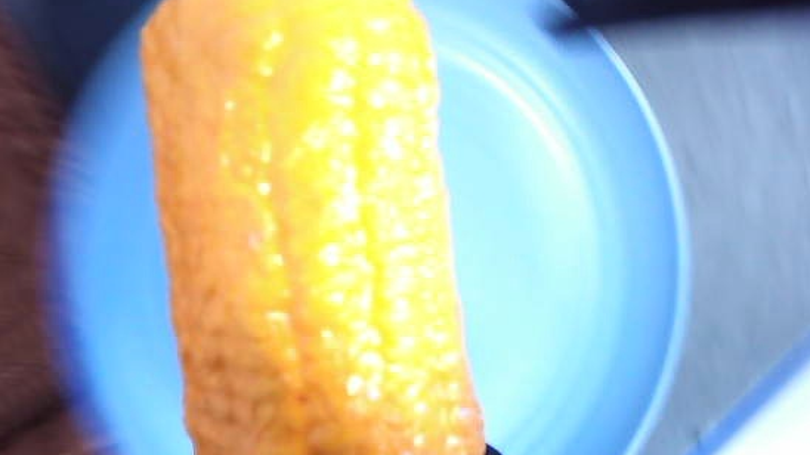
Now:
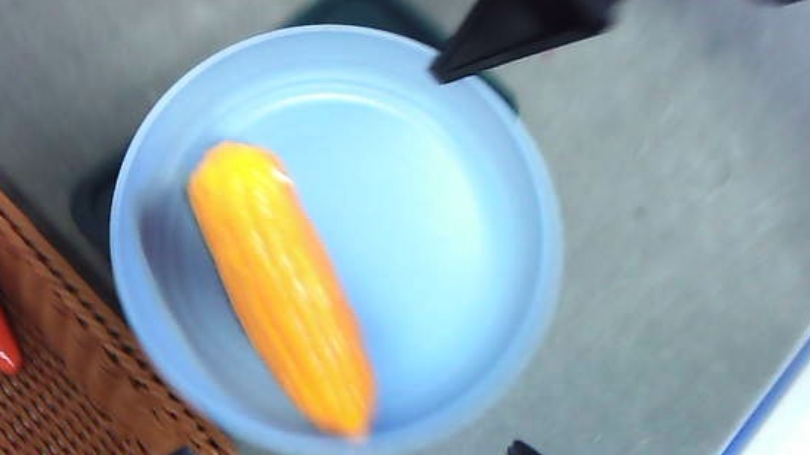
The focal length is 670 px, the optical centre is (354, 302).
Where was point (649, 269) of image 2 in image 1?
[691, 222]
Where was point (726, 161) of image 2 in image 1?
[791, 122]
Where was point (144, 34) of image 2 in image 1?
out of view
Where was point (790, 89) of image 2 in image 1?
out of view
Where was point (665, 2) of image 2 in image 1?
out of view
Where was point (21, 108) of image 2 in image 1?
out of view
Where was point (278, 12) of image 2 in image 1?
out of view
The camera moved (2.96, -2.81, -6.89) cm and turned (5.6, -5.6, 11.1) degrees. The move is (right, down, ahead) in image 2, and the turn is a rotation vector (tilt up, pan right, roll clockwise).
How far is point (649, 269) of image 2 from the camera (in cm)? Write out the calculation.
Match in image 1: (691, 222)
Lens distortion: small
Without the rotation = (691, 222) rotated by (-5.6, 5.6, -11.1) degrees = (756, 213)
Parallax in x = 756 - 649 = 107 px
Pixels from centre = 756 - 354 = 402 px
Depth = (focal length * move right - pixels from centre * move ahead) / parallax = (670 * 2.96 - 402 * (-6.89)) / 107 = (1983.2 - (-2769.78)) / 107 = 4752.98 / 107 = 44.4 cm
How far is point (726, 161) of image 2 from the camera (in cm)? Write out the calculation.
Match in image 1: (791, 122)
Lens distortion: small
Without the rotation = (791, 122) rotated by (-5.6, 5.6, -11.1) degrees = (837, 91)
Parallax in x = 837 - 726 = 111 px
Pixels from centre = 837 - 354 = 483 px
Depth = (focal length * move right - pixels from centre * move ahead) / parallax = (670 * 2.96 - 483 * (-6.89)) / 111 = (1983.2 - (-3327.87)) / 111 = 5311.07 / 111 = 47.8 cm
